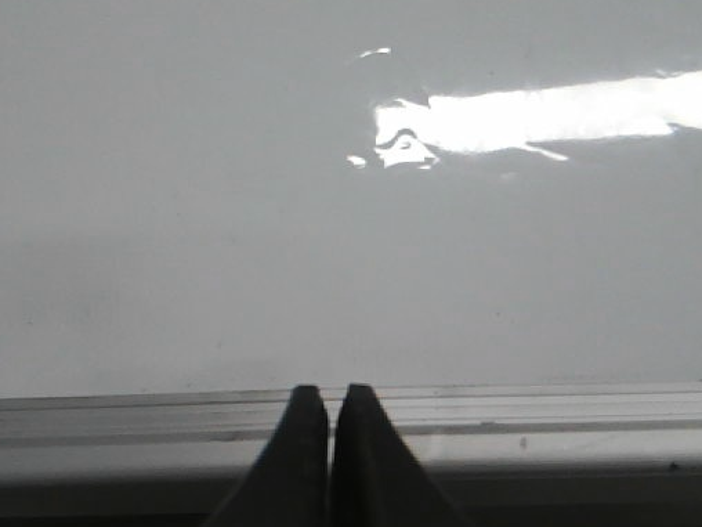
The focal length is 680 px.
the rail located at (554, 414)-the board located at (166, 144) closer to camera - the rail
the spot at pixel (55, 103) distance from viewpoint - 18.9 cm
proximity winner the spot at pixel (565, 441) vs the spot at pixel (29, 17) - the spot at pixel (565, 441)
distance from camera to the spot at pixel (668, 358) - 17.5 cm
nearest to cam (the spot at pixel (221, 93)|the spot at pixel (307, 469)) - the spot at pixel (307, 469)
